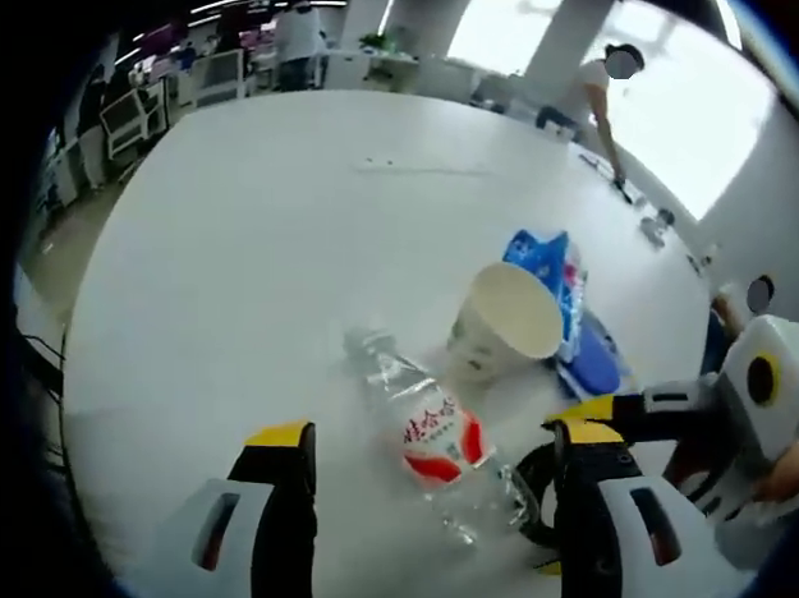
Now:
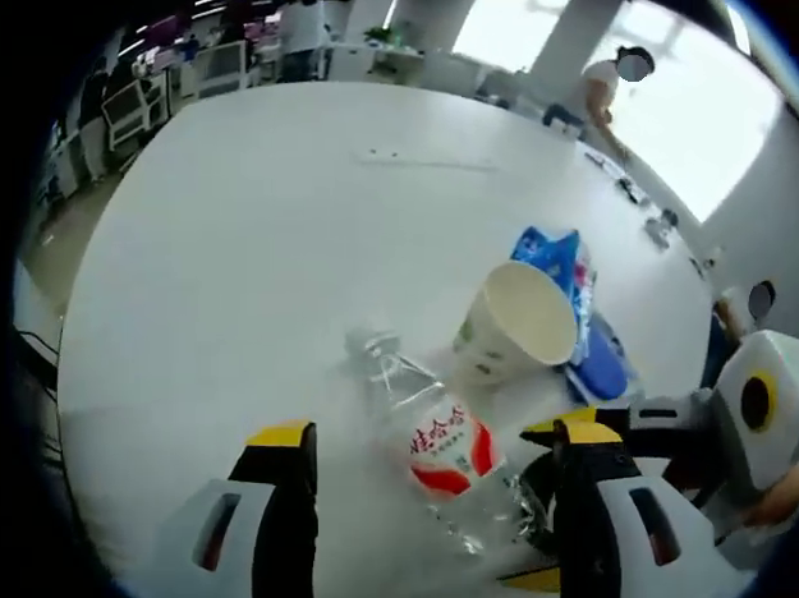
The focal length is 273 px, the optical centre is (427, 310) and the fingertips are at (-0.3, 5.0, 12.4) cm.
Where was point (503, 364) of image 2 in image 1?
[492, 360]
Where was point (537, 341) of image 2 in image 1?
[524, 338]
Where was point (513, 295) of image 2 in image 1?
[499, 295]
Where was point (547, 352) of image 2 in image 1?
[534, 347]
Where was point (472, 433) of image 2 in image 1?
[462, 424]
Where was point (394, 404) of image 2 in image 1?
[389, 397]
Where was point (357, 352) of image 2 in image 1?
[355, 350]
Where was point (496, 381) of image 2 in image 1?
[487, 377]
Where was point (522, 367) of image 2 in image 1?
[512, 363]
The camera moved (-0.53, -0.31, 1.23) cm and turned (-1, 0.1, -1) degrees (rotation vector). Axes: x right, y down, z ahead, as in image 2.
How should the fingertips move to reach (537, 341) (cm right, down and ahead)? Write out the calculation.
In image 1: (524, 338)
Lens distortion: too large to triangulate
Depth by eye ~ 15.1 cm
Right of the camera ~ 6.5 cm
Down from the camera ~ 1.8 cm
From the fingertips = (right, down, depth) - fingertips = (6.5, 1.8, 15.1) - (-0.3, 5.0, 12.4) = (6.8, -3.2, 2.7) cm
If I closed now, would that point be between the fingertips? no
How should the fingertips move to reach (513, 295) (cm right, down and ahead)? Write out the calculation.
In image 1: (499, 295)
Lens distortion: too large to triangulate
Depth by eye ~ 16.6 cm
Right of the camera ~ 5.4 cm
Down from the camera ~ -0.9 cm
From the fingertips = (right, down, depth) - fingertips = (5.4, -0.9, 16.6) - (-0.3, 5.0, 12.4) = (5.7, -5.9, 4.2) cm
If I closed now, would that point be between the fingertips? no
